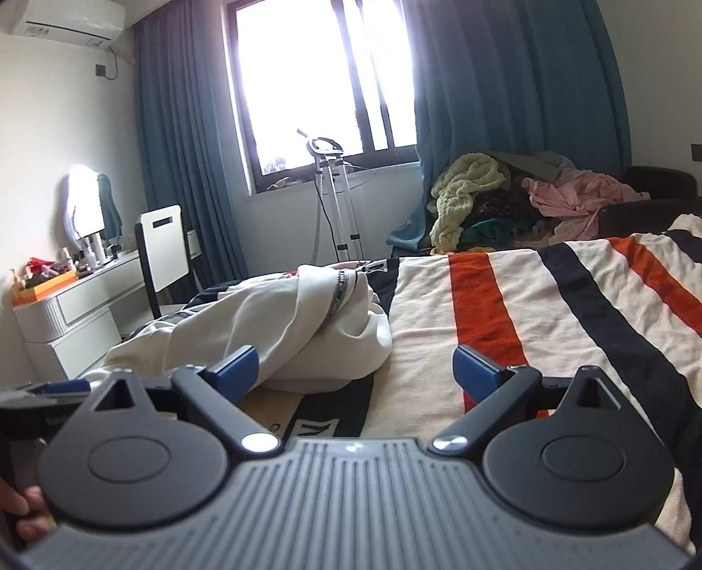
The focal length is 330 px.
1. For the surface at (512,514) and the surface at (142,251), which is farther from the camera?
the surface at (142,251)
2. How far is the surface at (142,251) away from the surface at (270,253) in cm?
91 centimetres
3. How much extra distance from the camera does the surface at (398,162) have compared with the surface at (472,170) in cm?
40 centimetres
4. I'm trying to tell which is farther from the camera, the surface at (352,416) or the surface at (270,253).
the surface at (270,253)
